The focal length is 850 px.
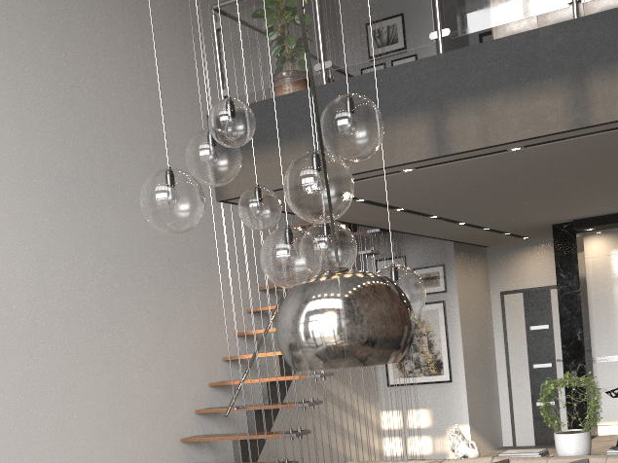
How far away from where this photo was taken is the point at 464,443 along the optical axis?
5.12 meters

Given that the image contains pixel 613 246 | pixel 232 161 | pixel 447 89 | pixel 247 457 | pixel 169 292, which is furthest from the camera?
pixel 613 246

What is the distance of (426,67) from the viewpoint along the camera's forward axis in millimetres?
5538

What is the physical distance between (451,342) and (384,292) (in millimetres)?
8525

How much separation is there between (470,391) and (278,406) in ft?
12.5

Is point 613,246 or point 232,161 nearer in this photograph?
point 232,161

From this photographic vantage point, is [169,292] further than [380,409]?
No

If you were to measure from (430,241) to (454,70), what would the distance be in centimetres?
510

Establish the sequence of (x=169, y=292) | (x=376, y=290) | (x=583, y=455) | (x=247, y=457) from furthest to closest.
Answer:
(x=169, y=292), (x=247, y=457), (x=583, y=455), (x=376, y=290)

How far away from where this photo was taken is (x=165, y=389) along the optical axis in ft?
23.7

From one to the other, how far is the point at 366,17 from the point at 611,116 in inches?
69.4

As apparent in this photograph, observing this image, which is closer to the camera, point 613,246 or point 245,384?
point 245,384

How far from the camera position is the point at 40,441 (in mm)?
6016

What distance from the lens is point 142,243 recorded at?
7.34m

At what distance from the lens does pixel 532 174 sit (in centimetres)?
634

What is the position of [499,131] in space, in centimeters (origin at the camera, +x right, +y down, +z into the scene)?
(114, -58, 526)

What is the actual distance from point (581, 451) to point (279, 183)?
2.71 m

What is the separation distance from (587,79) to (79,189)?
3.82m

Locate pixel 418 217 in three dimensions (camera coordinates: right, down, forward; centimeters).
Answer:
(100, -13, 798)

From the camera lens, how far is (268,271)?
329 cm

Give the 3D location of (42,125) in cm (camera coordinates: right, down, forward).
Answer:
(-192, -72, 666)

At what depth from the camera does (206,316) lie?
789 cm

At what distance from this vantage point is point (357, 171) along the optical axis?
574cm
